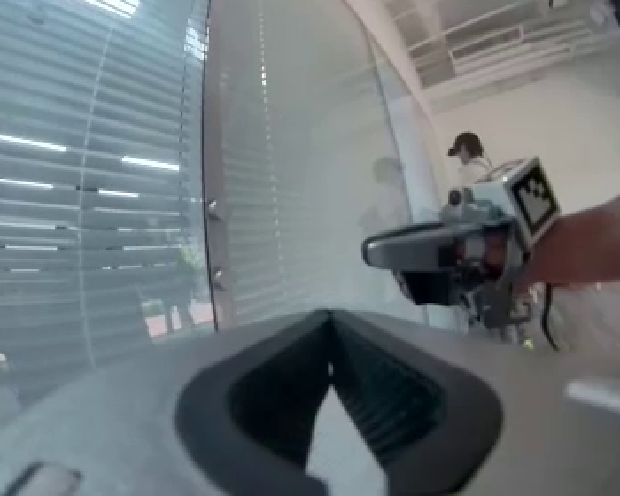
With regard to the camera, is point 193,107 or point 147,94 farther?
point 193,107

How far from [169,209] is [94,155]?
116 millimetres

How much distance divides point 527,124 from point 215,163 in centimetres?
350.4

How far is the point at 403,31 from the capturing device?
2.271 m

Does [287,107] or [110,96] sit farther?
[287,107]

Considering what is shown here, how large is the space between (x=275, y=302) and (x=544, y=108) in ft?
11.866

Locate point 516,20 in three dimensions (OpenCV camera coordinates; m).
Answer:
(2.349, -2.365, 1.805)

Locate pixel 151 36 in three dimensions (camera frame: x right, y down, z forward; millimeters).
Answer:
(-248, -306, 288)

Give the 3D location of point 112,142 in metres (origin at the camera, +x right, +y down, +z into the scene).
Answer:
(-0.245, -0.117, 0.268)

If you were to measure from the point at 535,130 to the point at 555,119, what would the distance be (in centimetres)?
27.4

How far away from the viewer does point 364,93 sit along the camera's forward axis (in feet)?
3.172

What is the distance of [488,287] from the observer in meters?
0.220

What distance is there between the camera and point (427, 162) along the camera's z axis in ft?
6.204

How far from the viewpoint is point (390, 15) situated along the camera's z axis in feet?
6.722

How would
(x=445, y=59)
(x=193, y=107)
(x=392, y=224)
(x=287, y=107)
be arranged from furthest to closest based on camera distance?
(x=445, y=59), (x=392, y=224), (x=287, y=107), (x=193, y=107)

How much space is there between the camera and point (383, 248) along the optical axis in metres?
0.214

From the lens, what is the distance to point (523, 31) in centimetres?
161.5

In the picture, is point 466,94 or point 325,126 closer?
point 325,126

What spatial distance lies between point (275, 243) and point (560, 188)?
10.874 ft

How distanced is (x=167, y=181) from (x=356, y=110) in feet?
2.547

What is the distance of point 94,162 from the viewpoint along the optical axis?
0.832 ft

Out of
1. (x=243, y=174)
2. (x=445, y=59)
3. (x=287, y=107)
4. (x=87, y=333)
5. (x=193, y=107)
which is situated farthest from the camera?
(x=445, y=59)

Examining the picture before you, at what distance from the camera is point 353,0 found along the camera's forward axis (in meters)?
1.053
